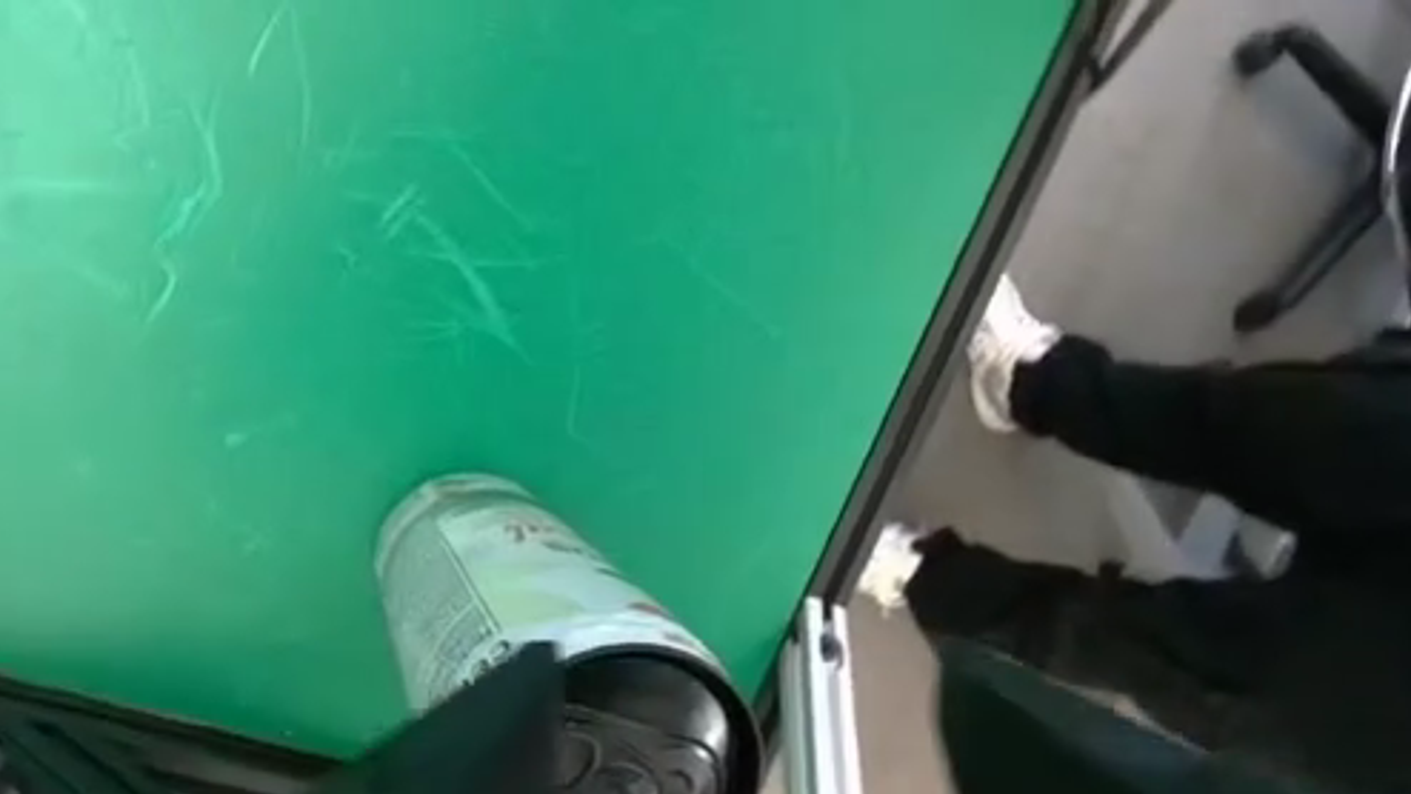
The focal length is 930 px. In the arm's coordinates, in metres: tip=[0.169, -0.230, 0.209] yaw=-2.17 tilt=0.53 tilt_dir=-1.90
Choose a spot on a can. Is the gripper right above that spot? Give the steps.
Can: at (495, 581)
Where the gripper would land: (380, 472)
Gap right in the image: about -0.003 m
Gap up in the image: about -0.006 m
Image right, in the arm's axes = (cos(yaw), sin(yaw)) = (cos(-2.17), sin(-2.17)) = (-0.564, -0.826)
Image up, in the arm's axes = (-sin(yaw), cos(yaw)) = (0.826, -0.564)
Move = gap right * image right + gap up * image up = -0.003 * (-0.564, -0.826) + (-0.006) * (0.826, -0.564) = (-0.003, 0.006) m
Target = tip + move = (0.169, -0.230) + (-0.003, 0.006) = (0.166, -0.224) m
Length of the move = sqrt((-0.003)^2 + 0.006^2) = 0.007 m
Lined up (within 0.02 m)? 0.007 < 0.02, so yes
